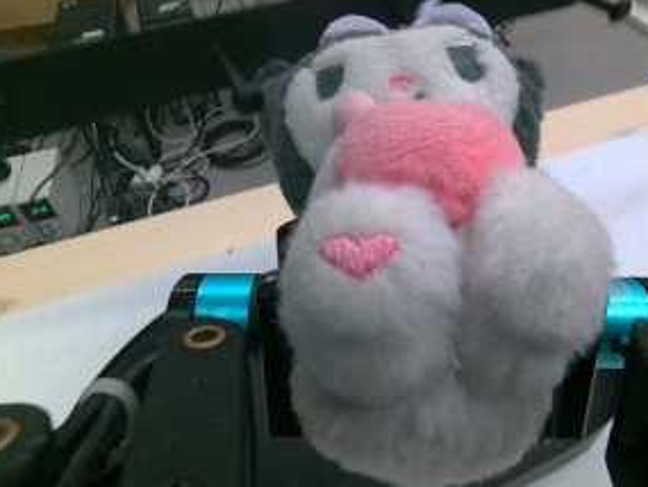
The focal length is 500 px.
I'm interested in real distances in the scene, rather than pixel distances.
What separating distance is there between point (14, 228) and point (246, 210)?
1.155 meters

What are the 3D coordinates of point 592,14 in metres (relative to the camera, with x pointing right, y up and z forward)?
(1.158, 0.987, 2.014)

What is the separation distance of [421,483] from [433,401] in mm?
13

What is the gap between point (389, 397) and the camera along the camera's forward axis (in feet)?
0.203

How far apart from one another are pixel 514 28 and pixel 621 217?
1965 mm

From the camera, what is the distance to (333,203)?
0.064m

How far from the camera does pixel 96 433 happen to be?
66 millimetres

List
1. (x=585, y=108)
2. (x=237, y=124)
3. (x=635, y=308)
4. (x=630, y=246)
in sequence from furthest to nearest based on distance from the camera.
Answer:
(x=237, y=124) → (x=585, y=108) → (x=630, y=246) → (x=635, y=308)

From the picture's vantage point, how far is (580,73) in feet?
5.638

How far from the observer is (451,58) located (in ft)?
0.275

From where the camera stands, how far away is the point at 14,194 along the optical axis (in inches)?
50.36

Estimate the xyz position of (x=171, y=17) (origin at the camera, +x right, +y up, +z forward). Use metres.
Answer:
(-0.429, 0.642, 1.415)

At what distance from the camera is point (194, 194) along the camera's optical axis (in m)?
1.511

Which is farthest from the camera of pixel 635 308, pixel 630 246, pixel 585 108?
pixel 585 108

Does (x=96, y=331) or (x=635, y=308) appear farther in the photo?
(x=96, y=331)

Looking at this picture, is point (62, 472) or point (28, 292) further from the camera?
point (28, 292)

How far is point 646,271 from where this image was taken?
12.06 inches

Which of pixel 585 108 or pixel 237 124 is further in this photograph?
pixel 237 124

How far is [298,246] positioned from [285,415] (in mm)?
38

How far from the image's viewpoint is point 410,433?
6.4cm

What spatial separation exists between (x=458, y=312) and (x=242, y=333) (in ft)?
0.111

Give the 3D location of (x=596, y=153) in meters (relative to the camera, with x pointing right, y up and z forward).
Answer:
(0.225, 0.074, 0.388)

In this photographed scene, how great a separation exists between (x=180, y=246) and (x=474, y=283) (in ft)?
1.149
